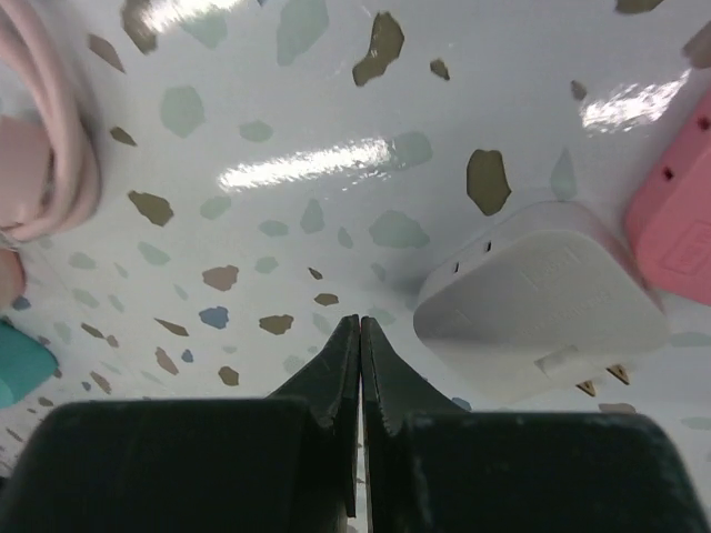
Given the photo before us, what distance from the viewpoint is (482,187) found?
0.128 metres

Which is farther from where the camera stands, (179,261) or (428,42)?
(179,261)

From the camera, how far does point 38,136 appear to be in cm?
14.8

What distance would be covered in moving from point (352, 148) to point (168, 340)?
151mm

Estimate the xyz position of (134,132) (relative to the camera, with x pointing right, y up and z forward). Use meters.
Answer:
(-0.081, 0.050, 0.153)

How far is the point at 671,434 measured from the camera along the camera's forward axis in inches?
6.39

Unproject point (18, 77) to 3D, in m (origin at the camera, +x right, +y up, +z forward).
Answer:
(-0.123, 0.070, 0.154)

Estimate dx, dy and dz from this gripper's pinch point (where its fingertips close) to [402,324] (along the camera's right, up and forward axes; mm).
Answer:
(16, -2, 20)

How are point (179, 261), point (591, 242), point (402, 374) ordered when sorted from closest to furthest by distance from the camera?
point (402, 374) → point (591, 242) → point (179, 261)

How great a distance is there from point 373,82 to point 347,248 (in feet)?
0.188

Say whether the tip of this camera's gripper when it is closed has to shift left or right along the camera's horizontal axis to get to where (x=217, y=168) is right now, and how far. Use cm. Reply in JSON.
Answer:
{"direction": "left", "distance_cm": 5.0}

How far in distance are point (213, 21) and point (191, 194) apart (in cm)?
6.2

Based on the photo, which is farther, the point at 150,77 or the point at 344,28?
the point at 150,77

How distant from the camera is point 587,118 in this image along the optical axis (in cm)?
11.0

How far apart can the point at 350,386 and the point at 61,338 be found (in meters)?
0.242

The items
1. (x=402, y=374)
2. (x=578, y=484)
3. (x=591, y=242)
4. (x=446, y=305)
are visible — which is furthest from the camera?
(x=446, y=305)

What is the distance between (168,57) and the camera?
0.436 feet

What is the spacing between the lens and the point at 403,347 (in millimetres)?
176

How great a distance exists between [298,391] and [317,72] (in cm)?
8.8

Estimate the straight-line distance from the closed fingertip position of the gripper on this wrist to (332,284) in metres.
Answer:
0.025

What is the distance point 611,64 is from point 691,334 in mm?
89

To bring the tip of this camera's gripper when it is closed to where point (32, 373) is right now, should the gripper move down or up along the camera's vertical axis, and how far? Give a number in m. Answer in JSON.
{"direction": "down", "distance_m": 0.042}

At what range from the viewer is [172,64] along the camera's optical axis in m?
0.134

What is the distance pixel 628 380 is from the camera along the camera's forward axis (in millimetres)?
152

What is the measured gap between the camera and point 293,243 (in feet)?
0.530

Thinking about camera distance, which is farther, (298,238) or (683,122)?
(298,238)

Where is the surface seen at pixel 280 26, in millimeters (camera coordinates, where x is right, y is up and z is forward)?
(-23, 67, 118)
